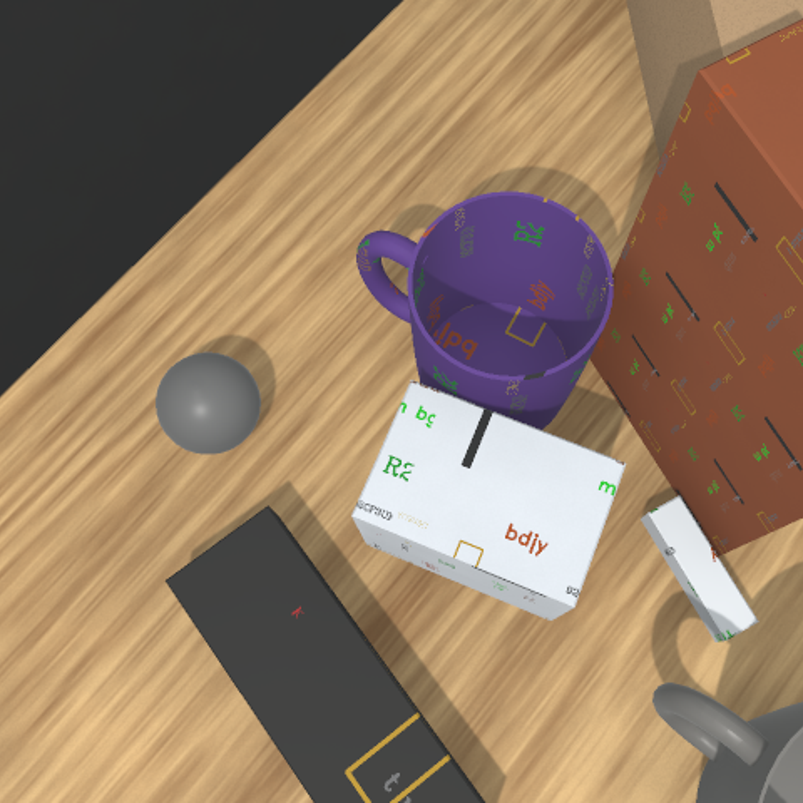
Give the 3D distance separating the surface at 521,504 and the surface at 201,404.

Around 13 centimetres

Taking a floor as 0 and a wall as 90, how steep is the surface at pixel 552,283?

Around 89 deg

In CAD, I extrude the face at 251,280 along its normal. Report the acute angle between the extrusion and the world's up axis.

Around 0 deg

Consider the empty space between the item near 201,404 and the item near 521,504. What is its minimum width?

Around 6 centimetres

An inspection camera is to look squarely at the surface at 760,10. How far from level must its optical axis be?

Around 90 deg

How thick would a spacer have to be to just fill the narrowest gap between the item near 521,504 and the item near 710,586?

Around 2 centimetres

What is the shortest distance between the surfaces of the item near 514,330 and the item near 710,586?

Around 6 centimetres

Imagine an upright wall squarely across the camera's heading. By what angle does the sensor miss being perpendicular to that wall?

Around 17 deg

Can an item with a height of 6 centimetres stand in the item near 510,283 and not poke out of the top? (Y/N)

Y

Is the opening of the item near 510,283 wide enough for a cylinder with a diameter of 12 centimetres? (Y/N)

N

